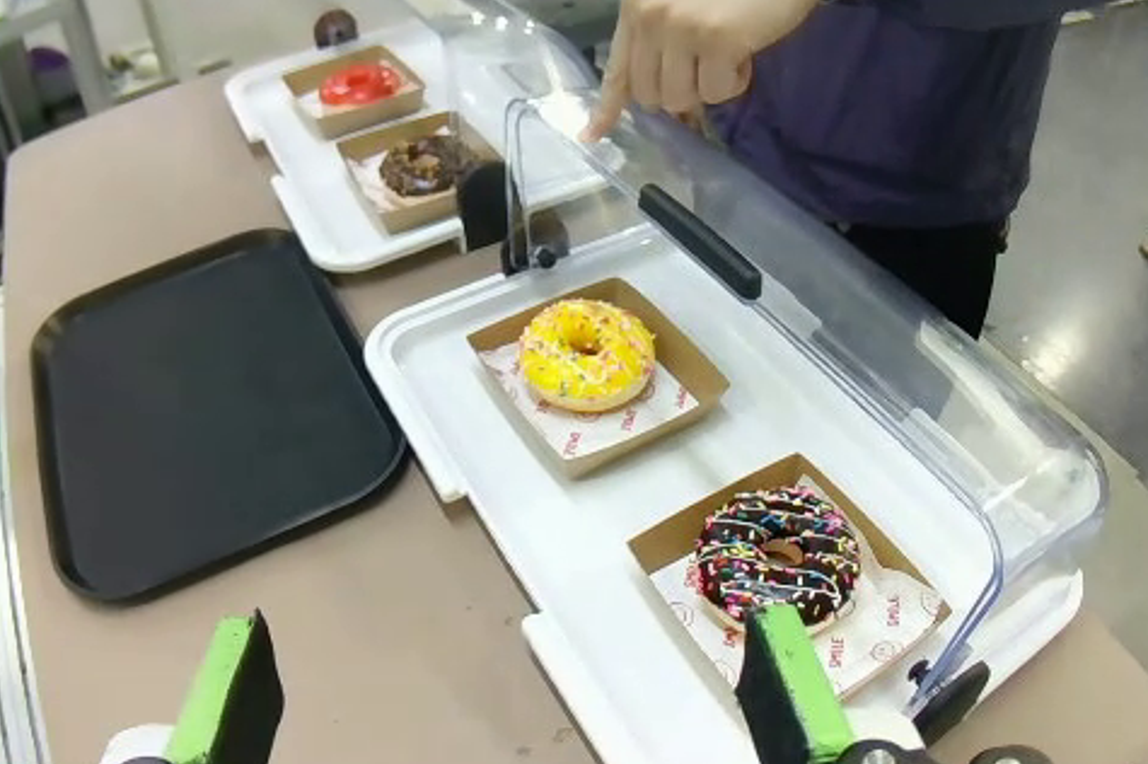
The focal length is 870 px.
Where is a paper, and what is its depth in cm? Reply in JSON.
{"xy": [893, 612], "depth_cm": 43.8}
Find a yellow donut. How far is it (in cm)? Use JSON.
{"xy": [588, 354], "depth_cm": 61.0}
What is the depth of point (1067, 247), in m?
2.006
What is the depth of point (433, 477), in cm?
52.9
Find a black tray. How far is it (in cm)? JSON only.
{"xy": [211, 409], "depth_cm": 61.2}
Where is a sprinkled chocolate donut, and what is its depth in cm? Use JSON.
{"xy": [781, 542], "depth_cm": 46.7}
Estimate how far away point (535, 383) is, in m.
0.584
